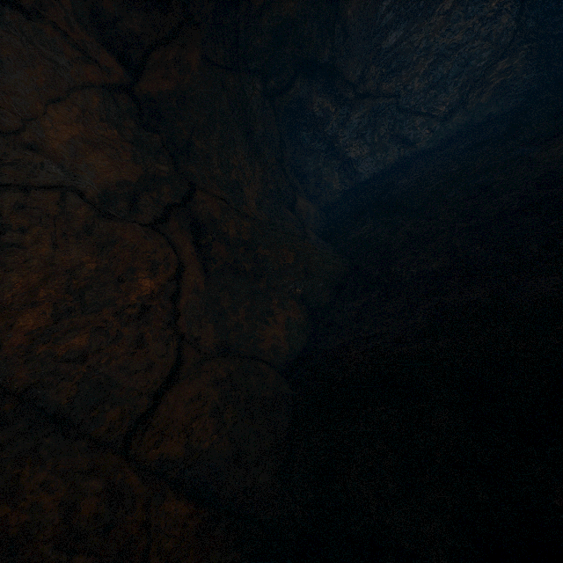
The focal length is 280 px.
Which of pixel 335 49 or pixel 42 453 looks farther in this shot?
pixel 335 49

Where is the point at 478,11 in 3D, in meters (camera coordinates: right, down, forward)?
(4.19, -5.75, 6.00)

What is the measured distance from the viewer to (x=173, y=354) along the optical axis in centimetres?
269

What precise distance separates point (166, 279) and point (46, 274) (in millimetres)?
945

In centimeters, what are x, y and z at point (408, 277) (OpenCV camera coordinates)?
(161, -5, 356)

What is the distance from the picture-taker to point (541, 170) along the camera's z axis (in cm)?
354

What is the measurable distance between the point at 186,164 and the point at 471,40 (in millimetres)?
7045

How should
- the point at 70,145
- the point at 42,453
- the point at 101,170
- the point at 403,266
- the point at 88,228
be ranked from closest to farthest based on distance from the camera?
the point at 42,453 → the point at 88,228 → the point at 70,145 → the point at 101,170 → the point at 403,266

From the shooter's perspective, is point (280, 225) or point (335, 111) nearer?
point (280, 225)

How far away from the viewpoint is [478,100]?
638cm

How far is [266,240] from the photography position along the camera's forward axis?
4.49 metres

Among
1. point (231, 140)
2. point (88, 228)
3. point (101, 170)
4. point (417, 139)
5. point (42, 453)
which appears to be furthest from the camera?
point (417, 139)

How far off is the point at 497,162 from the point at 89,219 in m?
5.62

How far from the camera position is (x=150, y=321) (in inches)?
104

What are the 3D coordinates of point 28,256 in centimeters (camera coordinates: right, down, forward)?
(-196, -19, 219)

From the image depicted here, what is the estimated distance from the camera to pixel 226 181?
17.0ft

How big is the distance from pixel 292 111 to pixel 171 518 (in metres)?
8.63

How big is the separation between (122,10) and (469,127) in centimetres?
706

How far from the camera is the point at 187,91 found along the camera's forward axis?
4324 millimetres

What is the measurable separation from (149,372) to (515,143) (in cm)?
619

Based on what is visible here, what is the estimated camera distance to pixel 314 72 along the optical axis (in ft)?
23.3

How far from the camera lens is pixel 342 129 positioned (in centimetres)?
795

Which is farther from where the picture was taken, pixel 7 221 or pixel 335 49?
pixel 335 49
